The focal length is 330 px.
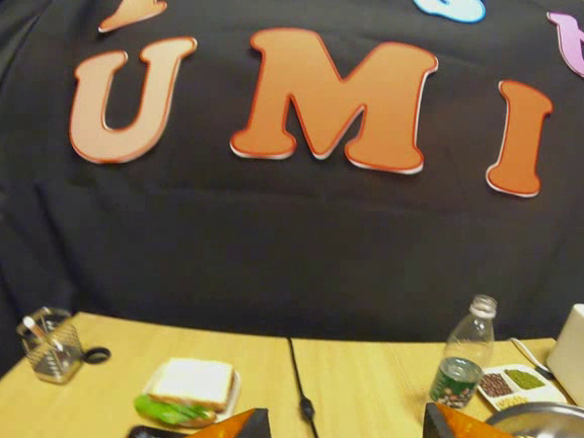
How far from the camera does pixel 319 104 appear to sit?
563 millimetres

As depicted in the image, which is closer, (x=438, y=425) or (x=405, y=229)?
(x=438, y=425)

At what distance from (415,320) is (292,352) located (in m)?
0.296

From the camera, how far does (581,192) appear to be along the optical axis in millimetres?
571

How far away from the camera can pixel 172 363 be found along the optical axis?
1.363 ft

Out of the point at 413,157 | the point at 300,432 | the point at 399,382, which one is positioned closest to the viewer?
the point at 300,432

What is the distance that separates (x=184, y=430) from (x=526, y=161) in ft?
2.749

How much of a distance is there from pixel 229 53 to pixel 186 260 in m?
0.477

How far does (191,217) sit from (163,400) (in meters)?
0.390

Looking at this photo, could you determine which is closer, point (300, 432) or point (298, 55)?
point (300, 432)

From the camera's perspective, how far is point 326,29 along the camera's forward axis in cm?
53.2

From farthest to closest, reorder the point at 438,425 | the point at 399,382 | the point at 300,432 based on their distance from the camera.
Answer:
the point at 399,382, the point at 300,432, the point at 438,425

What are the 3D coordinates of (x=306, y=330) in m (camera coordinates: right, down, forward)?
(0.028, 0.269, 0.656)

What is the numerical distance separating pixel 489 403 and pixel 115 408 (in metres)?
0.576

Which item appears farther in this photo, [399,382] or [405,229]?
[405,229]

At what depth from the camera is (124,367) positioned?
431mm

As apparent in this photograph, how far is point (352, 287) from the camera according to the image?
2.089 feet

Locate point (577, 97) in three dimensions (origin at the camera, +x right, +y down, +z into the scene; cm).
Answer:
(67.4, -39.7, 51.7)

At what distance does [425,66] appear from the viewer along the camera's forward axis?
1.738 ft

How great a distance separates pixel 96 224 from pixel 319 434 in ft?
2.104

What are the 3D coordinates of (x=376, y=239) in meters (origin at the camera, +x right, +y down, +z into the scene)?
(0.164, 0.044, 0.613)

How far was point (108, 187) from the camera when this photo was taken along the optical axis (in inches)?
24.22

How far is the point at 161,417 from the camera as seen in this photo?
1.023 feet
